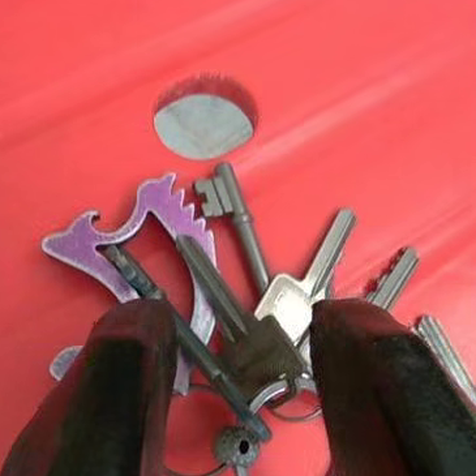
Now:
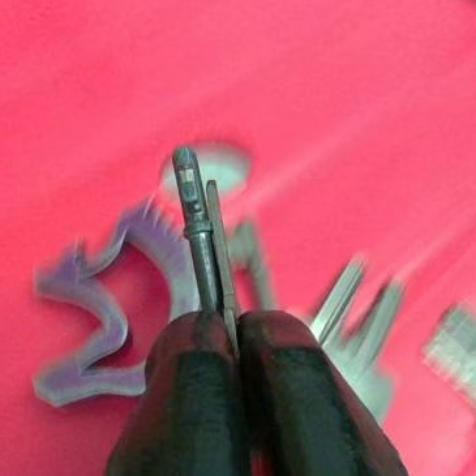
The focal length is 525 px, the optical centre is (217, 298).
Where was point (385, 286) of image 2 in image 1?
moved
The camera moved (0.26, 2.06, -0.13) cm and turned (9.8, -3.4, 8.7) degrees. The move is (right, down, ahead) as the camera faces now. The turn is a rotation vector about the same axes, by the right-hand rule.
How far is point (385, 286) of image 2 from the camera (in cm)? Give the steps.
Same point in image 1: it moved, so can't triangulate
Estimated depth: about 14.6 cm
